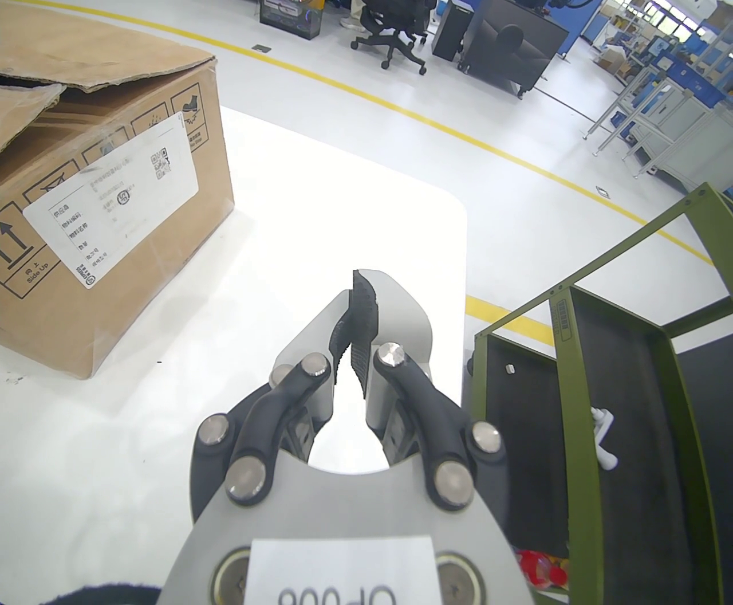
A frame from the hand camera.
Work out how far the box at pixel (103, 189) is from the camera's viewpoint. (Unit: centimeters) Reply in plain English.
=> Around 17.1 centimeters.
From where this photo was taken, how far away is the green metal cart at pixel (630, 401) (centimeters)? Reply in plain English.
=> Around 57.6 centimeters.
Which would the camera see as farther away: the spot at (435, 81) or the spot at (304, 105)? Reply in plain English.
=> I'd go with the spot at (435, 81).
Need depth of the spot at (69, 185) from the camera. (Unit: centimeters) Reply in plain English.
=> That's 14.8 centimeters.
